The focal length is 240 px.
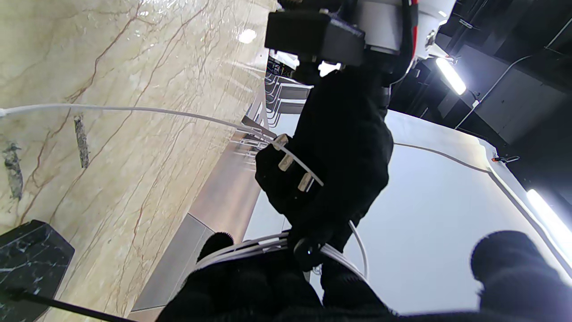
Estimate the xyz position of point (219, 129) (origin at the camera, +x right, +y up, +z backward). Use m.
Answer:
(-0.160, 0.077, -0.587)

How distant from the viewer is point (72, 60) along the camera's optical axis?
17.7 centimetres

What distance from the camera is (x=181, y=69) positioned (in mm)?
333

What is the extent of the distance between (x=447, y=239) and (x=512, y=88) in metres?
2.987

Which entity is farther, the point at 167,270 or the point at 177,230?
the point at 177,230

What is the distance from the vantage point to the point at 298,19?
0.112 meters

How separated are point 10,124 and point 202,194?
49.6 centimetres

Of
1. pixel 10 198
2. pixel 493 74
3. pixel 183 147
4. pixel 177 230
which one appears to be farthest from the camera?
pixel 493 74

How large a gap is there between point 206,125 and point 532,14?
4.270 meters

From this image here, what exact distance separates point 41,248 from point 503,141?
3609 mm

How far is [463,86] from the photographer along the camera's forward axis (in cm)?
311.5

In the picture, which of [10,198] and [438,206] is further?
[438,206]

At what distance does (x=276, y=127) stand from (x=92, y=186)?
2.774 feet

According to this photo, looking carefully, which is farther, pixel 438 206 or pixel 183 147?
pixel 438 206

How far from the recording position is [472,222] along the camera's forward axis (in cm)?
83.7

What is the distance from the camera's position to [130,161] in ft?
0.922

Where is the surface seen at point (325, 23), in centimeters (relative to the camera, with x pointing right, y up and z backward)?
(1.7, 5.9, -10.5)

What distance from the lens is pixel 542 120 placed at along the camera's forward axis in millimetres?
2301

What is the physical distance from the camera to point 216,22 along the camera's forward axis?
15.81 inches

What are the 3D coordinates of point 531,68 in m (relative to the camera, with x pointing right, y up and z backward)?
(2.675, 1.012, -2.607)

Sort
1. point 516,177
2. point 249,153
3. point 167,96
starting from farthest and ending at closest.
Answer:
point 516,177 > point 249,153 > point 167,96

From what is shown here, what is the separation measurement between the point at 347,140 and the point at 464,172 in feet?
3.794

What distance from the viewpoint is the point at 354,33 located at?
12.2 centimetres
